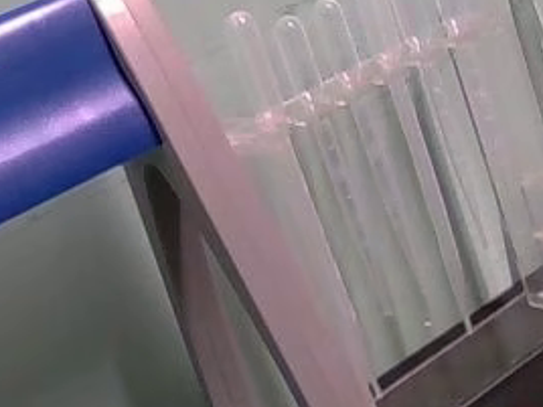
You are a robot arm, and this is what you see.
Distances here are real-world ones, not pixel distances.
distance the spot at pixel [367, 167] and the spot at pixel [13, 243] Answer: 0.235 m
The spot at pixel [13, 243] and the spot at pixel [479, 252]: which is further from the camera? Answer: the spot at pixel [479, 252]
Answer this for the image: the spot at pixel [375, 23] closer to the camera than the spot at pixel [71, 75]? Answer: no
Less than 0.5 m between the lens and the spot at pixel [78, 7]? Answer: yes
